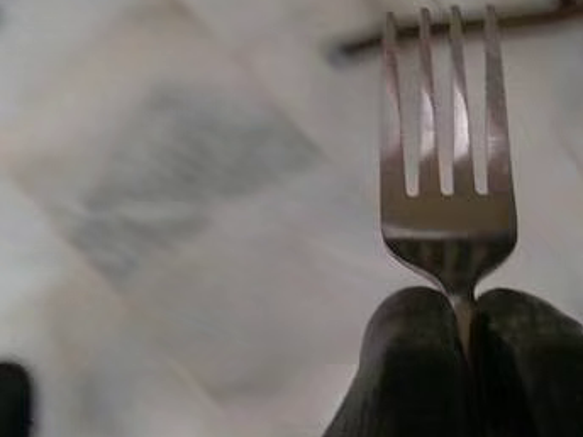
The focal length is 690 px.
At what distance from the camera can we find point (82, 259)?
70.9 centimetres

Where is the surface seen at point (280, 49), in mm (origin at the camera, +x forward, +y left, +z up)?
(765, 10, 182)

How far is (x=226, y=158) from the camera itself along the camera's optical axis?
724mm

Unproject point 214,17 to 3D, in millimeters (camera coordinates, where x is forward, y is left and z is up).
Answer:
(787, 83, 220)

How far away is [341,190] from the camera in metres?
0.706

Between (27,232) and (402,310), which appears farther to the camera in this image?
(27,232)

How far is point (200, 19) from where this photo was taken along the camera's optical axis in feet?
2.580

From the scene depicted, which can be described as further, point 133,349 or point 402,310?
point 133,349

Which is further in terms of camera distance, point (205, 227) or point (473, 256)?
point (205, 227)

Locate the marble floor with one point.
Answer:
(122,131)

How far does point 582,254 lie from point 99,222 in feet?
1.622

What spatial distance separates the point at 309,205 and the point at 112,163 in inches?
8.20

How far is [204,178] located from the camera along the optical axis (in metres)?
0.720

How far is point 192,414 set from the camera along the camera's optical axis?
26.03 inches

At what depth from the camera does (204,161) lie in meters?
0.725

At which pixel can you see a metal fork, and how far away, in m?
(449, 219), 0.107 m

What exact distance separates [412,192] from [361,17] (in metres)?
0.713

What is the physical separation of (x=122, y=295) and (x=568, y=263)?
451mm

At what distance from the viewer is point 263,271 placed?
0.691m
